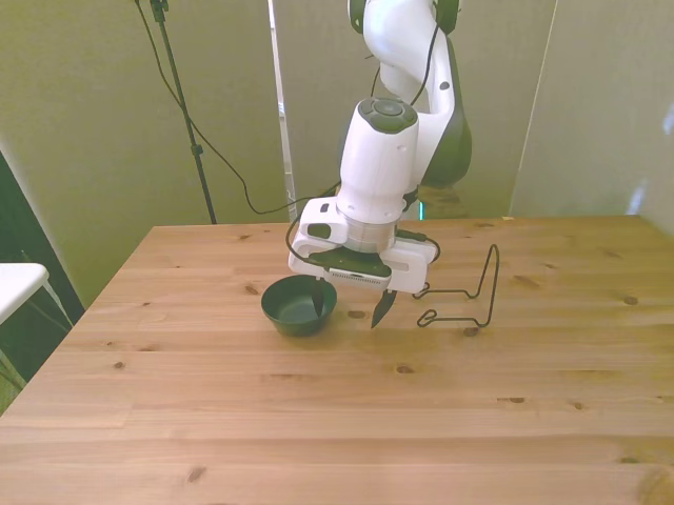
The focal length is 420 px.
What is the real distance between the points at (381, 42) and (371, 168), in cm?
29.0
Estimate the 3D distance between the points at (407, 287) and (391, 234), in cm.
10.0
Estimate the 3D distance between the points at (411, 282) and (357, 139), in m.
0.225
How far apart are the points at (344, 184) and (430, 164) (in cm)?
12.2
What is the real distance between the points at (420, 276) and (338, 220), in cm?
14.6
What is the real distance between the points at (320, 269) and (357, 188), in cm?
15.4
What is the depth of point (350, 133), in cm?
47.3
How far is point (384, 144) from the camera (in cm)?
45.0
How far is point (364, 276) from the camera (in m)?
0.591
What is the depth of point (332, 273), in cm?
59.6
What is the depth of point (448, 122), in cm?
54.1
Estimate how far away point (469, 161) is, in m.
0.548
